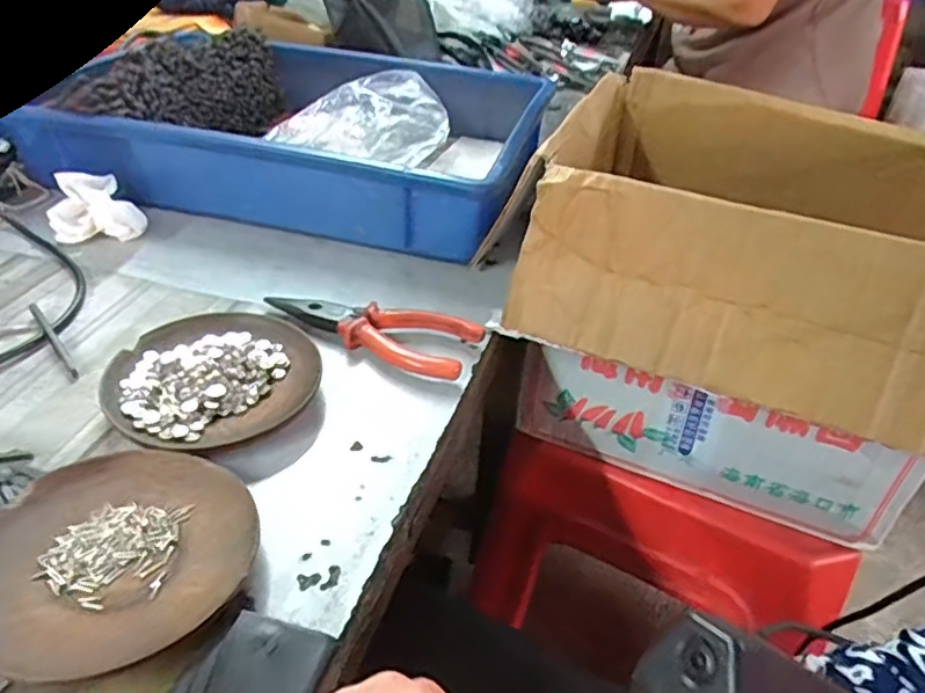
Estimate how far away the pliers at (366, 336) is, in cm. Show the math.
Edge pixels: (264, 297), (483, 341)
Real span across the view ≈ 14.5 cm
Span in the image = √((483 - 264)² + (341 - 297)²) = 223 px
Focal length ≈ 680 px
Depth = focal length · real span / span in the image = 680 · 14.5 / 223 = 44.2 cm
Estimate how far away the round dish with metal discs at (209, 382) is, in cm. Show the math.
Edge pixels: (99, 403), (321, 358)
Real span across the view ≈ 13.0 cm
Span in the image = √((321 - 99)² + (403 - 358)²) = 227 px
Depth = focal length · real span / span in the image = 680 · 13.0 / 227 = 38.9 cm
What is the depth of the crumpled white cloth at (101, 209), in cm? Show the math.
Edge pixels: (46, 215), (146, 216)
Real span across the view ≈ 7.7 cm
Span in the image = √((146 - 46)² + (216 - 215)²) = 100 px
Depth = focal length · real span / span in the image = 680 · 7.7 / 100 = 52.4 cm
